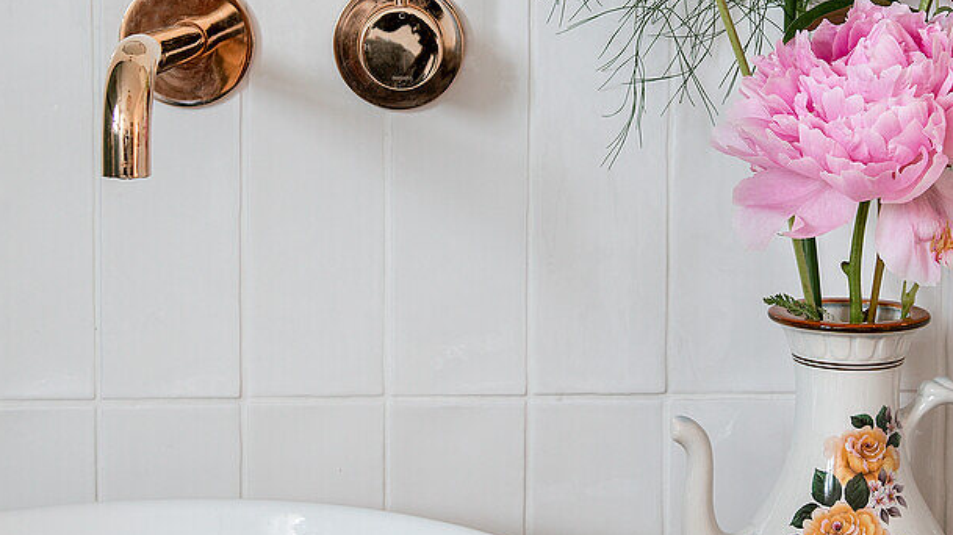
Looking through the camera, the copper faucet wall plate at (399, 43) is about 1.23 metres away.
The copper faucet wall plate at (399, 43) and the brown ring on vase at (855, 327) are 0.28 metres apart.
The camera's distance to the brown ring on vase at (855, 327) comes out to 1.14 metres.
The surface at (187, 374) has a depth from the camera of 1.26 metres.
